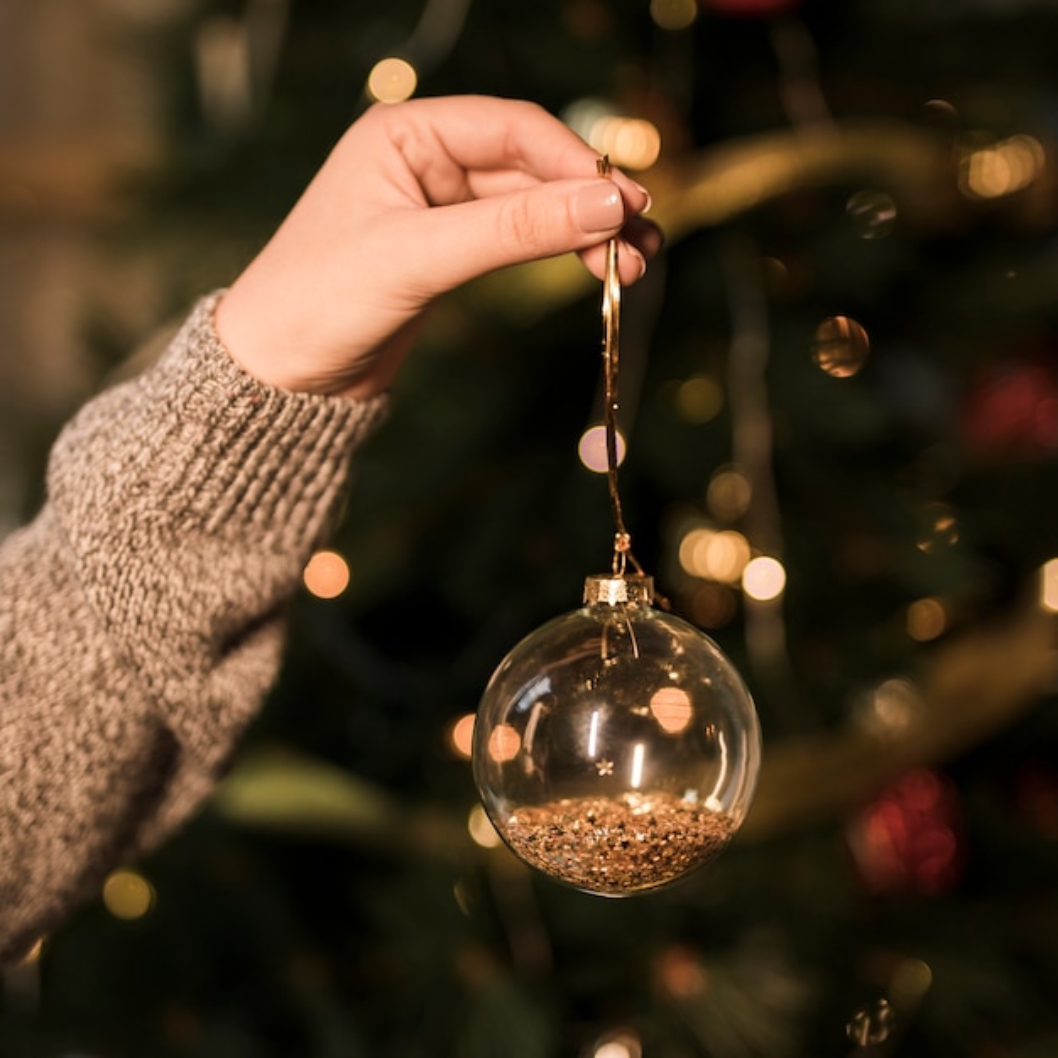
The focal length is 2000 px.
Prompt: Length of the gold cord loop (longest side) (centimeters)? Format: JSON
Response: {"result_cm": 11.6}

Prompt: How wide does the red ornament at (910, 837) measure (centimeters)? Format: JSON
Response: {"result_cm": 6.3}

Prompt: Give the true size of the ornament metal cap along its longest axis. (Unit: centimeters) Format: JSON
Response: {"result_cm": 1.9}

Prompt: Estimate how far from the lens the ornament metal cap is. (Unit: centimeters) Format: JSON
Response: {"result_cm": 56.2}

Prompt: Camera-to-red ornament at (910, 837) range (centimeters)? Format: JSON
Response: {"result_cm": 95.2}

